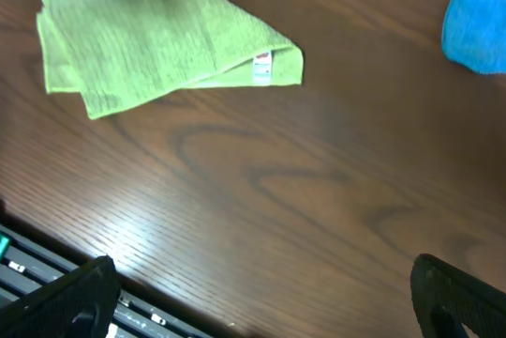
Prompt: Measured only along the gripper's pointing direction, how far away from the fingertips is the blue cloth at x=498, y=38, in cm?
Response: Roughly 31.4 cm ahead of the tips.

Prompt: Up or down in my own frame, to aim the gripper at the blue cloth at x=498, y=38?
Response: You'd move up.

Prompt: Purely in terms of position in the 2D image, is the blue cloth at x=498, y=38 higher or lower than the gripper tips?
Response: In the 2D image, the blue cloth at x=498, y=38 appears higher than the gripper tips.

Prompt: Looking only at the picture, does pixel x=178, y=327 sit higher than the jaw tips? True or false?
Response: False.

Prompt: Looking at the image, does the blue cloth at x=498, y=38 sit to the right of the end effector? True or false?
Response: True.

